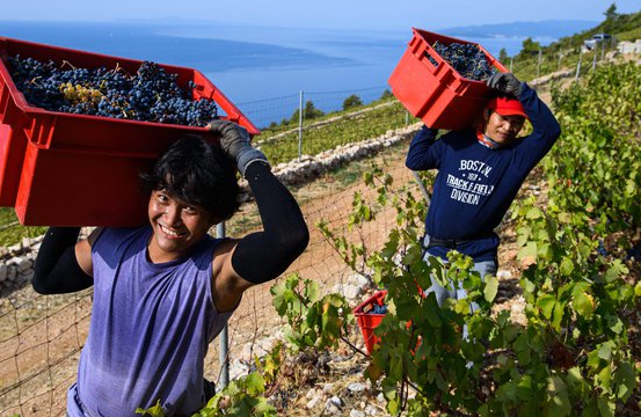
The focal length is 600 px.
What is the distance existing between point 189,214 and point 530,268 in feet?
5.59

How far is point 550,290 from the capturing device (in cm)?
293

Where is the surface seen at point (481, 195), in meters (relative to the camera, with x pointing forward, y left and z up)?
(3.33, -0.89, 0.07)

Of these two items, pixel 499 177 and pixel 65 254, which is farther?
pixel 499 177

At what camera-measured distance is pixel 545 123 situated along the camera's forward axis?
3.31 metres

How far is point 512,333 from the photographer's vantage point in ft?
6.90

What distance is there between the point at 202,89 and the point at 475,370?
1518mm

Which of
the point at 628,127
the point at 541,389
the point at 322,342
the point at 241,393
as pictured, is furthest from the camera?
the point at 628,127

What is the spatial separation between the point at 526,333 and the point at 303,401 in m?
1.85

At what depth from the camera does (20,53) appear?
81.2 inches

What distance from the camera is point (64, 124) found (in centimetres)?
166

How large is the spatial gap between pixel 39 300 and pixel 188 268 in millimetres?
5558

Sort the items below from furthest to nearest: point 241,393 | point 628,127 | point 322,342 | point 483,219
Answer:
1. point 628,127
2. point 483,219
3. point 322,342
4. point 241,393

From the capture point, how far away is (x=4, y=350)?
5.62 m

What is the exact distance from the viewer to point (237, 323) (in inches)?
209

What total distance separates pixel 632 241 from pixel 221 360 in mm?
3376

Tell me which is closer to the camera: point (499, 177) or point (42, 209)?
point (42, 209)

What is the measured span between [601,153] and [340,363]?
2585 mm

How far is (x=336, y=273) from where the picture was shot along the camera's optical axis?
20.7 feet

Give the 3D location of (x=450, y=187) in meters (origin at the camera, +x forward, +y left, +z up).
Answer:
(3.43, -0.74, 0.12)

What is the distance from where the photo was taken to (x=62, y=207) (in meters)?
1.85

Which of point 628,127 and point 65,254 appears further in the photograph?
point 628,127

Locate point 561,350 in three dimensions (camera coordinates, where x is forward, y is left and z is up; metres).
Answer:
(3.01, -1.20, -0.71)
